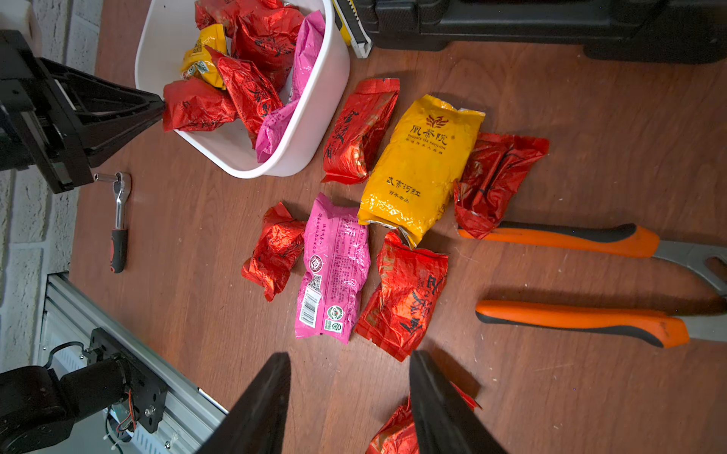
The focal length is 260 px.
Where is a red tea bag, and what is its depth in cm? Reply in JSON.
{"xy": [395, 319], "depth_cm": 20.5}
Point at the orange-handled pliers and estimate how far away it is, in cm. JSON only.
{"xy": [627, 240], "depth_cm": 15.4}
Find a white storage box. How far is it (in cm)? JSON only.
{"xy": [170, 33], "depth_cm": 30.7}
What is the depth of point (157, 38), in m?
0.302
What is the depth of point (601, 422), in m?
0.172
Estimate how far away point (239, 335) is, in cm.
31.3
